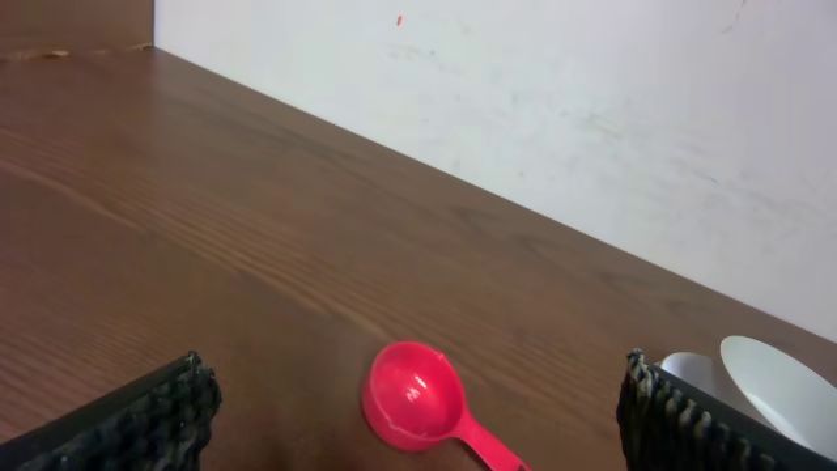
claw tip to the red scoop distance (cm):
19.7
